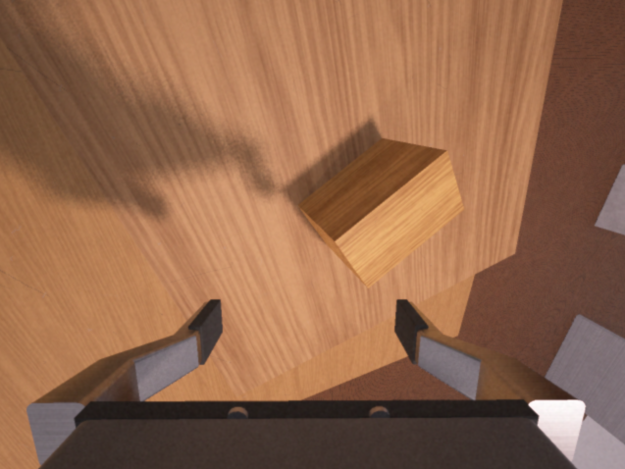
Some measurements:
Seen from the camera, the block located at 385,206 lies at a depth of 18.8 cm.
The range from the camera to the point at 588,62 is 116.2 cm.
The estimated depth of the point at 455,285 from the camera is 39.4 cm.
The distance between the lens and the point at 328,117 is 22.7 cm.
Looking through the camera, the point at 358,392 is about 154.6 cm away.
